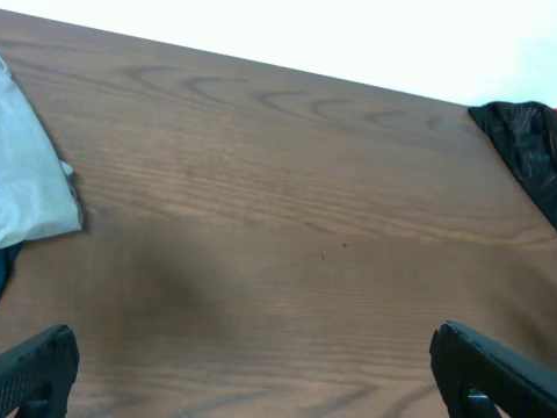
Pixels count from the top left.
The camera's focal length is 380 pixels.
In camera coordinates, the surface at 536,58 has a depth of 709 millimeters.
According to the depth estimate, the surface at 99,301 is 337 millimeters from the camera.
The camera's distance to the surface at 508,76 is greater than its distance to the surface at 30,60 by 248 millimeters.
